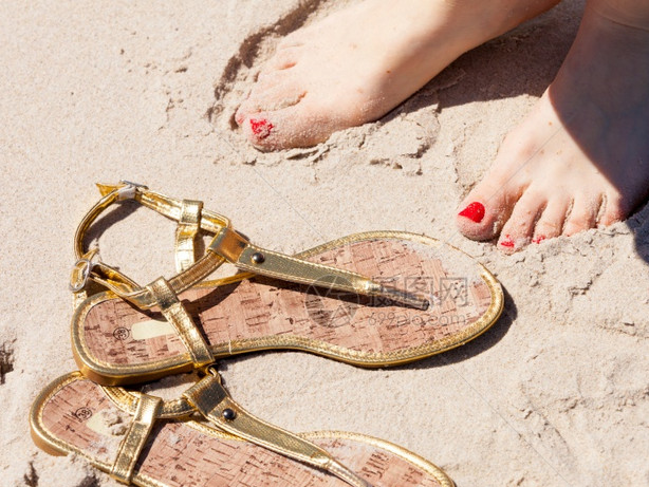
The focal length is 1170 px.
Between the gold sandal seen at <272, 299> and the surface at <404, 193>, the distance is 11.0cm.
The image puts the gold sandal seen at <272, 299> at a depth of 67.6cm.
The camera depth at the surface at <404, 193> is 71.9cm.
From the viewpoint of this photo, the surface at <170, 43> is 79.3cm away.
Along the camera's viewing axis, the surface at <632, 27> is 70.1cm out.
